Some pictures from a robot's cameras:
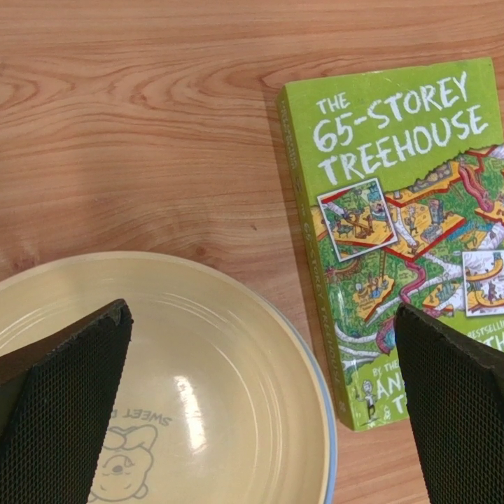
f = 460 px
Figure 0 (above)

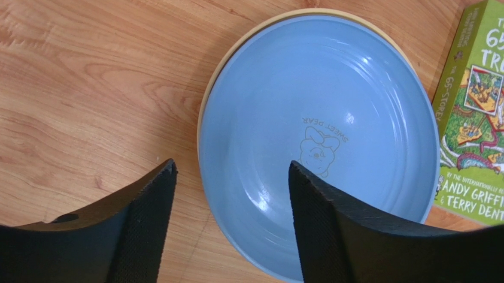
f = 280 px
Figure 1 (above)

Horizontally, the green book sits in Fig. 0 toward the right.
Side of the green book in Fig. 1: right.
